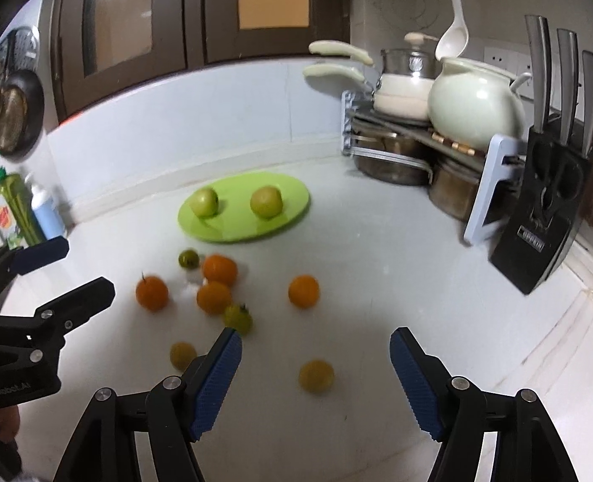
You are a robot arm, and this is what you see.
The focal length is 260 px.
Pixel (323, 303) sits 11 inches from the camera.
The range from the camera to pixel (169, 283) is 12 inches.
The actual distance between pixel (275, 55) and pixel (343, 95) is close to 8 inches.
The estimated depth of pixel (129, 265) from the camera is 13 inches.
